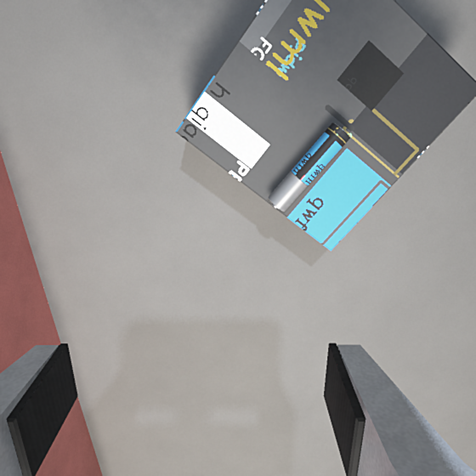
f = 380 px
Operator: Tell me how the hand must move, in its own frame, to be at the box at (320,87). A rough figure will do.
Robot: Right: 45 mm, up: 67 mm, forward: 102 mm.
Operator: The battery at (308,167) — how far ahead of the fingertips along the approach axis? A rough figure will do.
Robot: 92 mm.
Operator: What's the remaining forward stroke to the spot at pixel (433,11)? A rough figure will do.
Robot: 151 mm.
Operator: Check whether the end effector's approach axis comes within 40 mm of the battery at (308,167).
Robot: No.
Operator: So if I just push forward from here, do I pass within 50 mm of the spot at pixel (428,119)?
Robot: No.
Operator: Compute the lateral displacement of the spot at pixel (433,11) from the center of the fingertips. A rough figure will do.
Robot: Right: 111 mm.
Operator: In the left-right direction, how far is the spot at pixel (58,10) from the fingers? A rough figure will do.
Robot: Left: 86 mm.
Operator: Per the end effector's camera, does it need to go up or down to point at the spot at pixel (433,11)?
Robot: Up.
